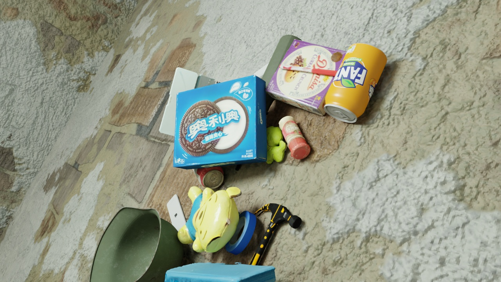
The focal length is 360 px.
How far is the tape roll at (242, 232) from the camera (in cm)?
75.5
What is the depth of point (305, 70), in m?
0.776
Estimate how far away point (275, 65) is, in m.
0.867
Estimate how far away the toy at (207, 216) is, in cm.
79.6
